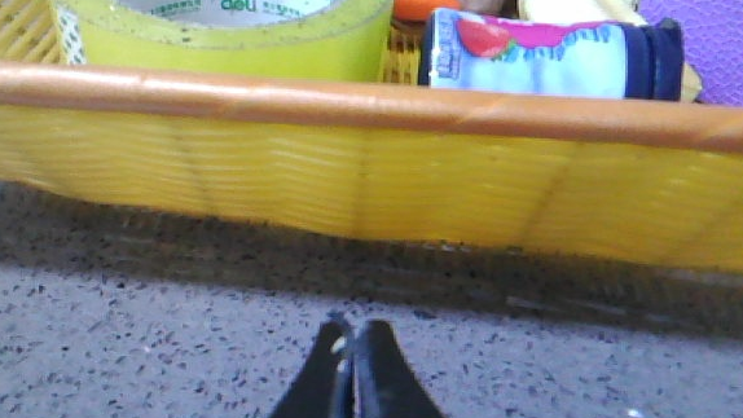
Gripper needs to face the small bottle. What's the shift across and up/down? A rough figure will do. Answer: right: 64 millimetres and up: 42 millimetres
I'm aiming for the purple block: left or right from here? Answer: right
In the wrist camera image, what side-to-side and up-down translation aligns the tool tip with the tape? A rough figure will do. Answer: left: 52 millimetres and up: 51 millimetres
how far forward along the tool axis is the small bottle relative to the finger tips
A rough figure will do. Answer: approximately 102 millimetres
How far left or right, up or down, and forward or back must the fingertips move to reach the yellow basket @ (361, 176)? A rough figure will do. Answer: right: 2 millimetres, up: 22 millimetres and forward: 44 millimetres
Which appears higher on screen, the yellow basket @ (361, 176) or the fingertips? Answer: the yellow basket @ (361, 176)
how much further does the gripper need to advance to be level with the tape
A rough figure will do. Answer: approximately 169 millimetres
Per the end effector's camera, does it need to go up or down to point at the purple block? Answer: up
